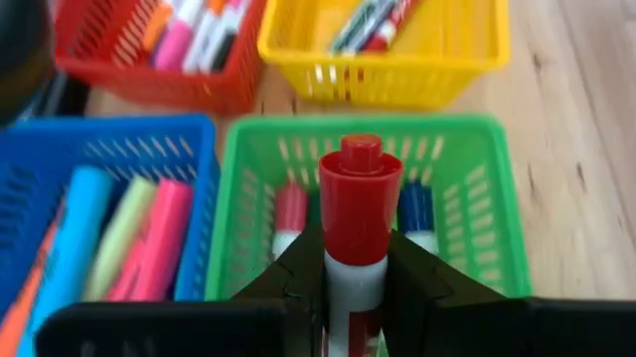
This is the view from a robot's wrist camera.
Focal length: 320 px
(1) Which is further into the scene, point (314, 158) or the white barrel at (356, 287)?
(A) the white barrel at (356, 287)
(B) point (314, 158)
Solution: B
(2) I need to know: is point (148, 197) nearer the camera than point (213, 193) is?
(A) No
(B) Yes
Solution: A
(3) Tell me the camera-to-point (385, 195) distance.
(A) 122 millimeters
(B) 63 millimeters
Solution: B
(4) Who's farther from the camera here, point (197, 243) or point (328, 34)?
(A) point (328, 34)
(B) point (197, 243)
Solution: A
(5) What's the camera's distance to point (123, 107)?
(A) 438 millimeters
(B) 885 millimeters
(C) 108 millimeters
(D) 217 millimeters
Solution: D
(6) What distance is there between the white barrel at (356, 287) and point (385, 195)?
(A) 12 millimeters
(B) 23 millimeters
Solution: B
